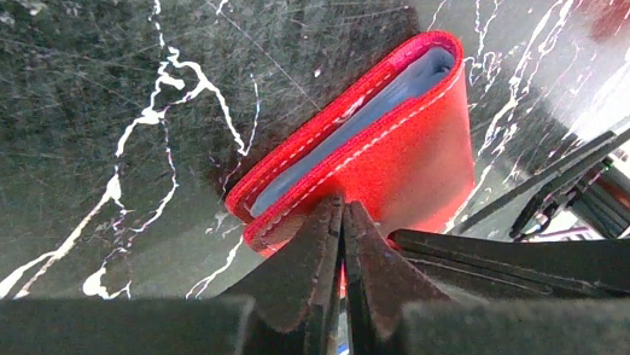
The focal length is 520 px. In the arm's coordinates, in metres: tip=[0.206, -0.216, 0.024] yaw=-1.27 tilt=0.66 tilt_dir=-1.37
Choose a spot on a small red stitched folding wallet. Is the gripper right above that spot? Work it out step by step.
Small red stitched folding wallet: at (380, 151)
Where the gripper would land: (310, 172)
Offset right in the image ≈ 0.014 m
Offset up in the image ≈ 0.017 m
Image right, in the arm's axes = (cos(yaw), sin(yaw)) = (cos(-1.27), sin(-1.27)) = (0.296, -0.955)
Image up, in the arm's axes = (-sin(yaw), cos(yaw)) = (0.955, 0.296)
Move = offset right × image right + offset up × image up = 0.014 × (0.296, -0.955) + 0.017 × (0.955, 0.296) = (0.020, -0.008) m
Goal = tip + move = (0.206, -0.216) + (0.020, -0.008) = (0.226, -0.224) m
Length of the move = √(0.020² + (-0.008)²) = 0.022 m
Lined up (within 0.02 m)? 0.022 ≥ 0.02, so no
